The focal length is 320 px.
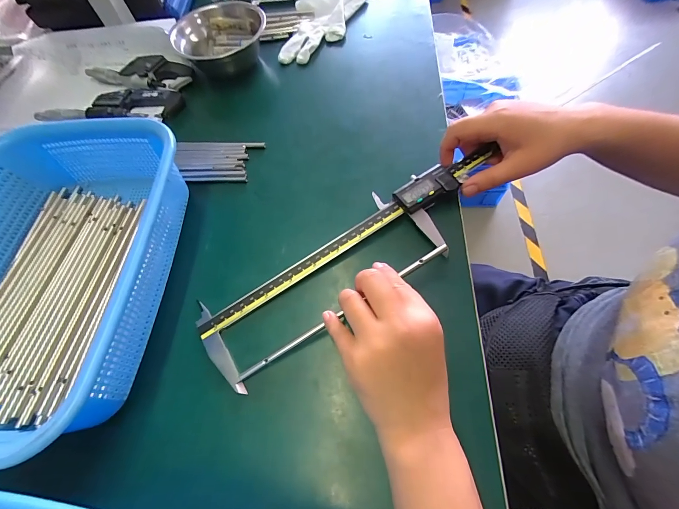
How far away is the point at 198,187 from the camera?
359 millimetres

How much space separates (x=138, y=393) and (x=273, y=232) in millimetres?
184

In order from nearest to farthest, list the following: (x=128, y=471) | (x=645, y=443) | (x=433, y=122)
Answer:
(x=645, y=443), (x=128, y=471), (x=433, y=122)

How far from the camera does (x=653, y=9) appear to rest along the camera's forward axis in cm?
134.9

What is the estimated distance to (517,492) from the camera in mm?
310

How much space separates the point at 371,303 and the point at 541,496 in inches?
10.83

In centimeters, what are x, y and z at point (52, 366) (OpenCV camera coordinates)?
(-23.4, 9.2, 26.1)

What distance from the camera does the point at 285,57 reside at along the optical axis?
1.440 ft

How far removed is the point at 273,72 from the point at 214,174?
0.621ft

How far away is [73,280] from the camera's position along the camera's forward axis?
0.303m

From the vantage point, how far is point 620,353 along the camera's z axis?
221 mm

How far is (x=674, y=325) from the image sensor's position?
0.187m

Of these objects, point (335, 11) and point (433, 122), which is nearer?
point (433, 122)

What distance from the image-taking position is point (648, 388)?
0.599 feet

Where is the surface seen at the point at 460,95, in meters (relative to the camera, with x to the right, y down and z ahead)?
(0.388, -0.509, 1.023)

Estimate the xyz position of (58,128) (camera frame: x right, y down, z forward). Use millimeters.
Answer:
(-276, -124, 314)

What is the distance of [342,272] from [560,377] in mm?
225

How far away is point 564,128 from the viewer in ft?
0.909

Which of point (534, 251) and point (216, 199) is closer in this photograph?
point (216, 199)

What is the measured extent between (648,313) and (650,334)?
0.016 m

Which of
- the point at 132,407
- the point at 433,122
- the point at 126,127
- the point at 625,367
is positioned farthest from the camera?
the point at 433,122

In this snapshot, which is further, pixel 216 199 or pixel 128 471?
pixel 216 199
